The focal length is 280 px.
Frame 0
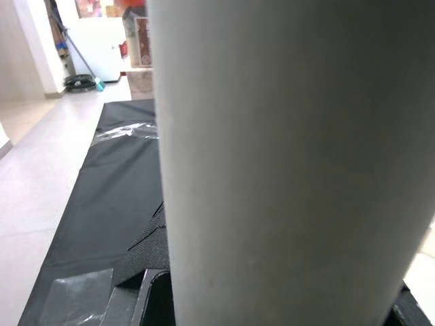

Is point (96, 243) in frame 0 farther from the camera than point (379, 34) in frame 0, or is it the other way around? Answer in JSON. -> {"estimate": "point (96, 243) in frame 0"}
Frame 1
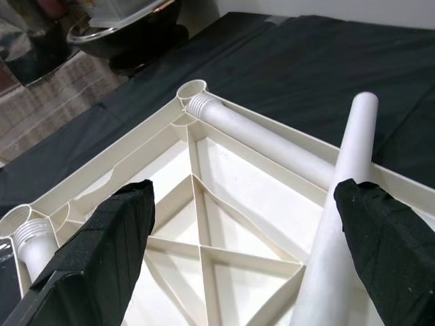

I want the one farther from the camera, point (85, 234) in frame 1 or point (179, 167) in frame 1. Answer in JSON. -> {"estimate": "point (179, 167) in frame 1"}
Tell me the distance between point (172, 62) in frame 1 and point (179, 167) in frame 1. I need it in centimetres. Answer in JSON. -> {"estimate_cm": 35.9}
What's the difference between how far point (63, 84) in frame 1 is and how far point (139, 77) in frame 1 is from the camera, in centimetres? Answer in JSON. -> {"estimate_cm": 33.2}
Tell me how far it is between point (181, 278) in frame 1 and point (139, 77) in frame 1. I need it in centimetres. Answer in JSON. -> {"estimate_cm": 49.9}
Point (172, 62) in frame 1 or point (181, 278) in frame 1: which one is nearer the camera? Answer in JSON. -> {"estimate": "point (181, 278) in frame 1"}
